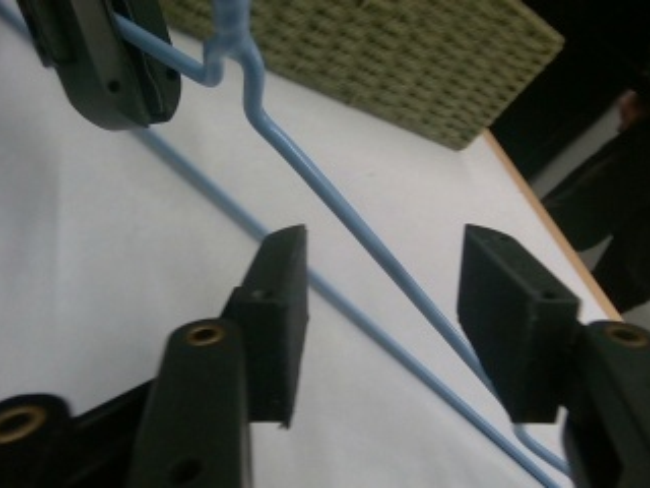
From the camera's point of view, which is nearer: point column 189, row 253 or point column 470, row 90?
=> Point column 189, row 253
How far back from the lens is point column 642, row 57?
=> 1.006 metres
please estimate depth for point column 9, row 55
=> 0.181 metres
